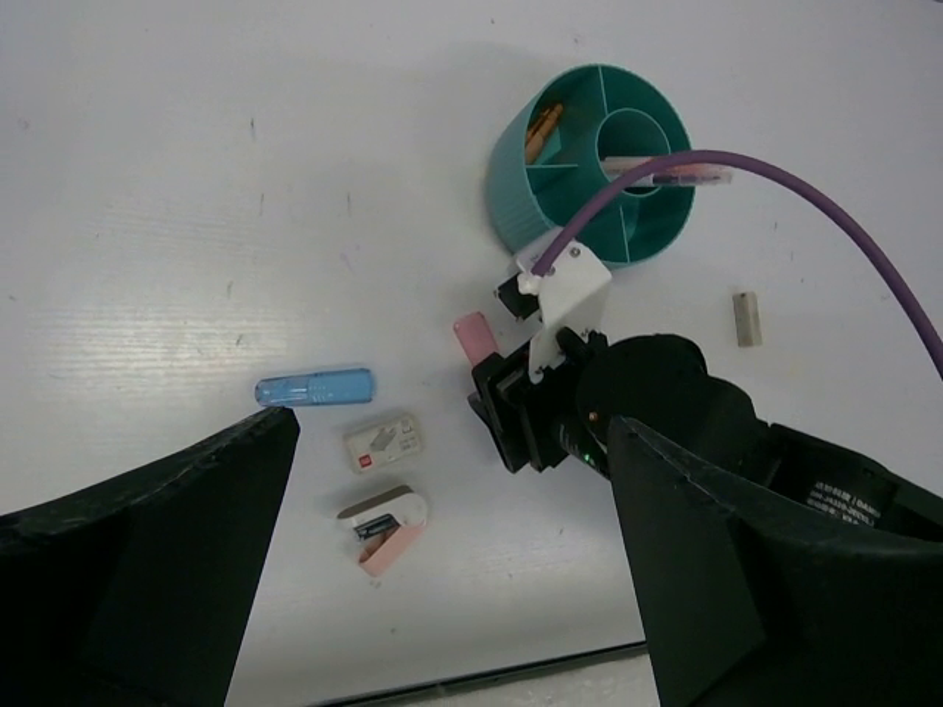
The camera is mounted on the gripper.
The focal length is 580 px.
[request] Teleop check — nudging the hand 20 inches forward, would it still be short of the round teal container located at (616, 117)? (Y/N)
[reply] N
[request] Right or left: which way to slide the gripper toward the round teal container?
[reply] right
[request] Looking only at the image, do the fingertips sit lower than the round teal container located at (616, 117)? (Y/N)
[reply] Y
